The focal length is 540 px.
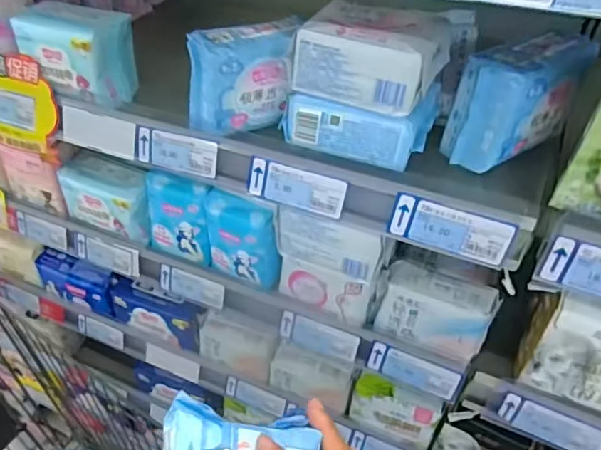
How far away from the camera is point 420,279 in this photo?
584 mm

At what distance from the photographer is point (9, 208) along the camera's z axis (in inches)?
29.54

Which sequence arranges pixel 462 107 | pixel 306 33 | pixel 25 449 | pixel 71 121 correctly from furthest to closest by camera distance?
pixel 25 449
pixel 71 121
pixel 462 107
pixel 306 33

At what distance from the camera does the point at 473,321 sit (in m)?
0.569

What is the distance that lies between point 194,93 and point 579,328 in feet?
1.366

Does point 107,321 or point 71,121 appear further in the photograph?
point 107,321

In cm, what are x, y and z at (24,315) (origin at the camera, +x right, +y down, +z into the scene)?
(-52.0, 17.1, 94.7)

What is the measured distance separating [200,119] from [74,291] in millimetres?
455

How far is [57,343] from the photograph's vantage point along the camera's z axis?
97.3 centimetres

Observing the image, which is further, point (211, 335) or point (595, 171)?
point (211, 335)

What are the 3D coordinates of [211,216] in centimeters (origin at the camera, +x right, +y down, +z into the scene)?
(-10.2, -0.9, 61.2)

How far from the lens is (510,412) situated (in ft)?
1.936

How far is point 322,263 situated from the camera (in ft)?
1.908

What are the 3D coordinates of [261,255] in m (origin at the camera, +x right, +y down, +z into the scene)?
(-0.047, 0.036, 0.621)

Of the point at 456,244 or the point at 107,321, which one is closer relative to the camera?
the point at 456,244

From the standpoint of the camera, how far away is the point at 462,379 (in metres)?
0.607

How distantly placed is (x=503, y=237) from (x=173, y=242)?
0.382m

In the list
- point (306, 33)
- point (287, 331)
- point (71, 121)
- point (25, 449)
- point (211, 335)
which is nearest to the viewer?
point (306, 33)

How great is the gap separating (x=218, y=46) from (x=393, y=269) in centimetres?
28.6

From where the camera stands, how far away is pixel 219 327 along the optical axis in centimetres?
77.0

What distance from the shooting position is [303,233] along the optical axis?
56.9 cm

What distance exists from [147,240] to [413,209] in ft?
1.208

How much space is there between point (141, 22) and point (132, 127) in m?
0.378
